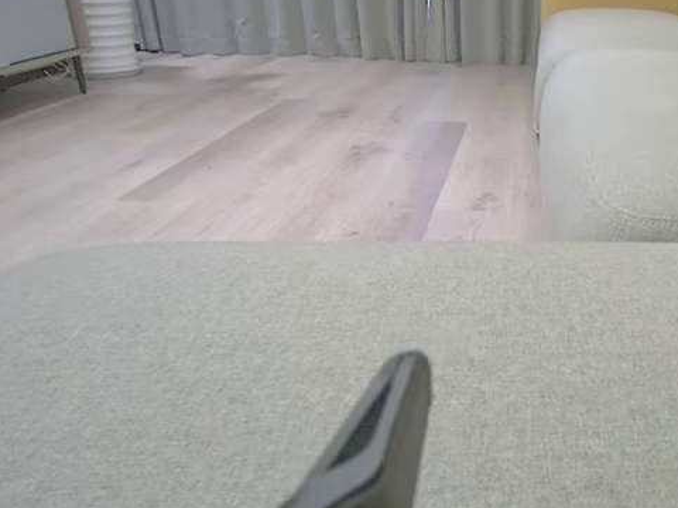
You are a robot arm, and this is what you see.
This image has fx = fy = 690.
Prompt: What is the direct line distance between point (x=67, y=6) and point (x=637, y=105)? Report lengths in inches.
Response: Estimated: 98.3 inches.

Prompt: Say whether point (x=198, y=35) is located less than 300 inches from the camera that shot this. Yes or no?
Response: yes

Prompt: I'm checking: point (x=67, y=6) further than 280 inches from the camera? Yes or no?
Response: no

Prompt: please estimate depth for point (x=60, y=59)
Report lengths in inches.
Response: About 113.3 inches from the camera.

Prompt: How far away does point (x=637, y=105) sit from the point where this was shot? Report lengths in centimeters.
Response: Its depth is about 90.1 centimeters.

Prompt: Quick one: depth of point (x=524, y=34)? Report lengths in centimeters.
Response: The depth is 350.9 centimeters.

